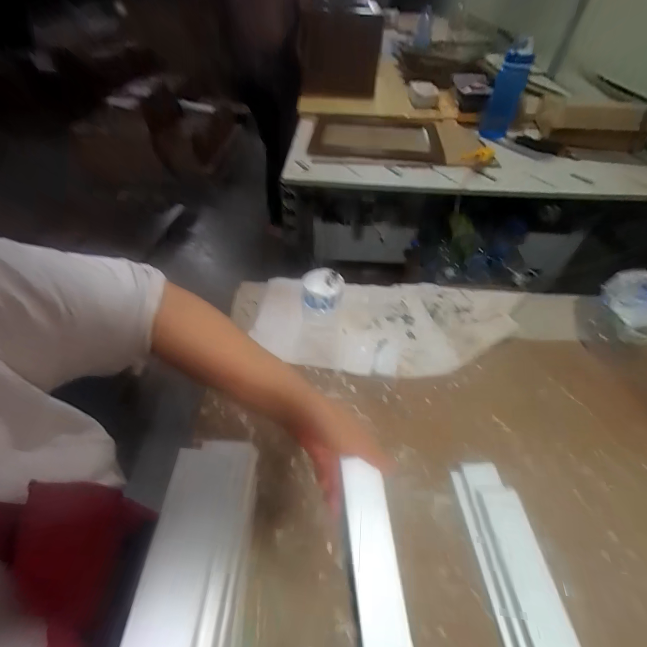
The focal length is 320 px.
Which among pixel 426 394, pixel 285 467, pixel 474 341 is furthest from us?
pixel 474 341

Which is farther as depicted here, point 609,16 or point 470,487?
point 609,16

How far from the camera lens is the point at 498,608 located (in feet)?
1.029

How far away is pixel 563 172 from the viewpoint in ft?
3.411

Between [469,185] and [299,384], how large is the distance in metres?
0.932

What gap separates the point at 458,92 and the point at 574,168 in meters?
0.567

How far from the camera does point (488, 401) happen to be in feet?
1.554

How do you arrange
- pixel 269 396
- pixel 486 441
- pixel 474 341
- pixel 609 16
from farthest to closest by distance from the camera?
pixel 609 16 > pixel 474 341 > pixel 486 441 > pixel 269 396

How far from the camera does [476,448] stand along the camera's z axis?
42.9 centimetres

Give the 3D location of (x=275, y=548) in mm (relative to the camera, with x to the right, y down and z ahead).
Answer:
(-53, 249, 355)

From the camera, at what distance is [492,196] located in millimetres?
1000

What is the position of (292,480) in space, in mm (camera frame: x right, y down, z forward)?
(-37, 191, 389)

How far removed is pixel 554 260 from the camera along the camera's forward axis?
1.468 meters

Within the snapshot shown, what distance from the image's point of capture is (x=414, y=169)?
1.088 m

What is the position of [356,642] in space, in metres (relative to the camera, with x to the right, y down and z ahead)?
(0.031, 0.305, 0.307)

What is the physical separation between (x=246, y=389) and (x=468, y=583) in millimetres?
306

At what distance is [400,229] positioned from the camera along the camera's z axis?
1.399 m

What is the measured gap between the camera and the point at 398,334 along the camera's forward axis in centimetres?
55.0

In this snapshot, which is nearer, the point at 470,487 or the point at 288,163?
the point at 470,487

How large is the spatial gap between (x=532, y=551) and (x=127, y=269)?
49.5cm

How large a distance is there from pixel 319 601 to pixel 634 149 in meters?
1.593

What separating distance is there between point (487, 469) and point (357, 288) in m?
0.372

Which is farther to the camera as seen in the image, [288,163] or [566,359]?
[288,163]
